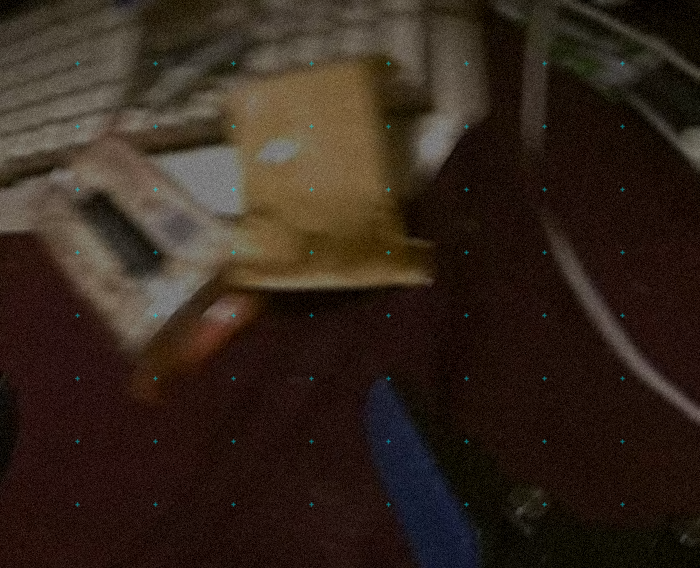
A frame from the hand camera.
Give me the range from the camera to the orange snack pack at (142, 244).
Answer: 20.5 centimetres
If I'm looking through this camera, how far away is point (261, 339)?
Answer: 19.2 centimetres
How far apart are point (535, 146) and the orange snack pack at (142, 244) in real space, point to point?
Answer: 14.0 centimetres
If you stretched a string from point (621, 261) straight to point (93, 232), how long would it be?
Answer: 18.3 centimetres
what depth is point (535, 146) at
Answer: 19.1 centimetres
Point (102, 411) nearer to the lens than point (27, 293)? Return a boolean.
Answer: true
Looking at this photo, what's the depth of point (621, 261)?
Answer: 16.2 centimetres
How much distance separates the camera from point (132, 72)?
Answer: 26.2 centimetres
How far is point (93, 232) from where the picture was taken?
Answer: 21.4 centimetres
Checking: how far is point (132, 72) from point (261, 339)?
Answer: 15.6 centimetres
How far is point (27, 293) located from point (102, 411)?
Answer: 8.7 centimetres
